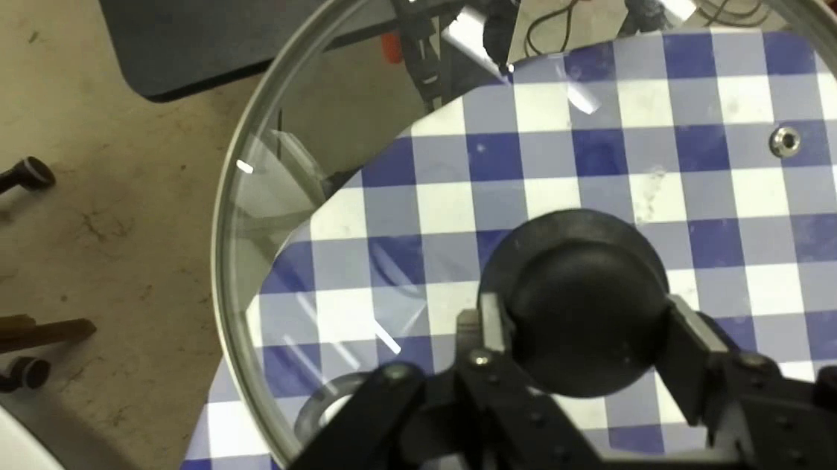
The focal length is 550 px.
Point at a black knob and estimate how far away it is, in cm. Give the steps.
Location: (588, 320)
Edge pixels: (541, 216), (623, 389)
Size in pixels = sqrt((623 - 541)**2 + (389 - 216)**2) = 191 px
Physical size ~ 5.8 cm
Distance from the camera = focal length * physical size / size in pixels = 550 * 5.8 / 191 = 16.7 cm
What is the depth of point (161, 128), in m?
1.228
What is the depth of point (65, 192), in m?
1.207
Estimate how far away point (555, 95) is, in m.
0.454
